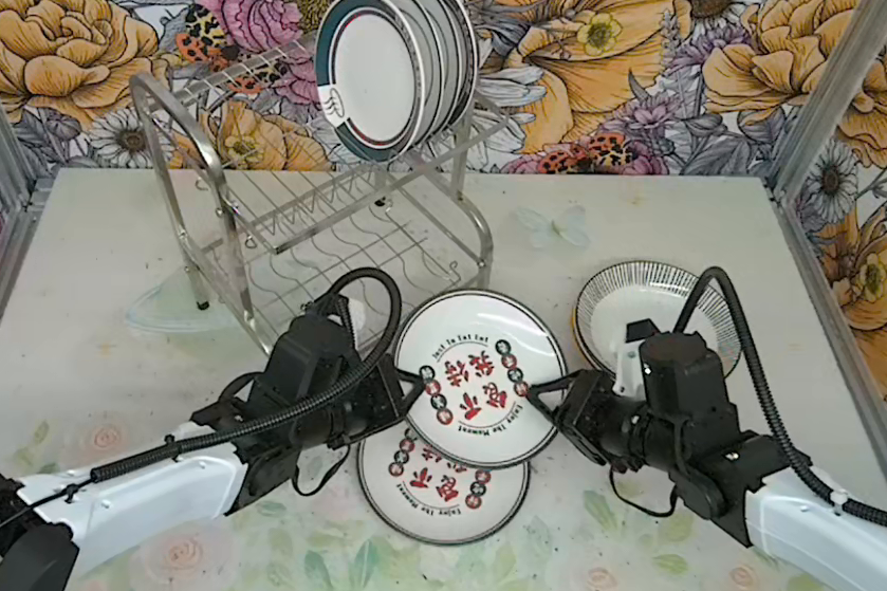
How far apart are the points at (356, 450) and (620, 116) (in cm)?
63.7
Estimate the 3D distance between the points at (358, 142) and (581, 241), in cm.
44.2
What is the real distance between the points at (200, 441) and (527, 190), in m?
0.775
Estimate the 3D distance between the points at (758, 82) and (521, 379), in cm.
60.4
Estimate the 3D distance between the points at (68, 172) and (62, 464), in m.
0.501
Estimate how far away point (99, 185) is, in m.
1.253
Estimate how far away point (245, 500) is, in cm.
64.8
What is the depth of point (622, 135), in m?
1.222
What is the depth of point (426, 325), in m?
0.877
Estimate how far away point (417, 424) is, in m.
0.826
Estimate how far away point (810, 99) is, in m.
1.165
